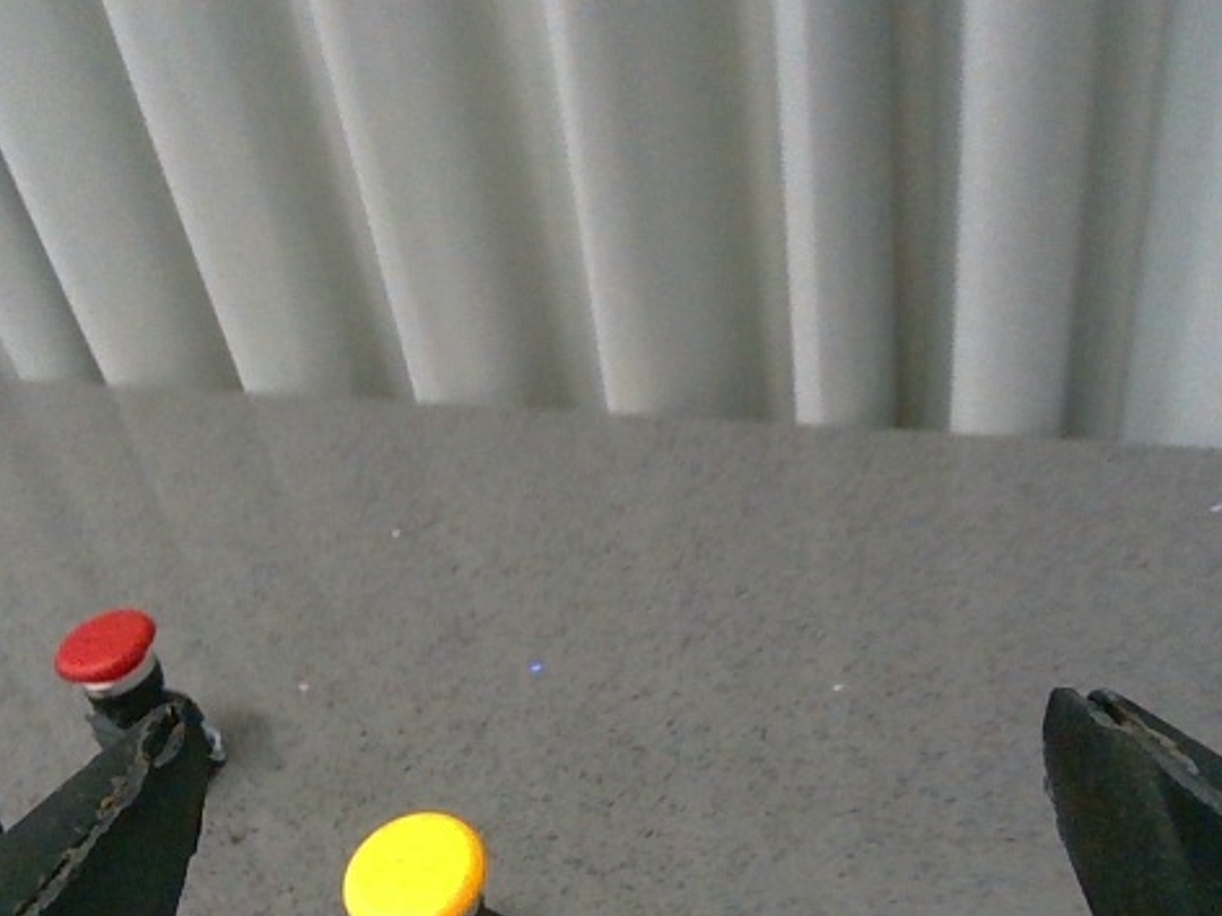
1. If the screen darkens row by row starting at the bottom, which of the yellow cap near column 416, row 873 or the red button near column 110, row 642 goes dark first?
the yellow cap
2. If you read the photo like a line of English text, does the yellow cap near column 416, row 873 come before or after the middle?
before
3. If you reflected this image in a mirror held along its side edge, would the reflection show the yellow cap near column 416, row 873 to the right or left of the red button near column 110, row 642?
left
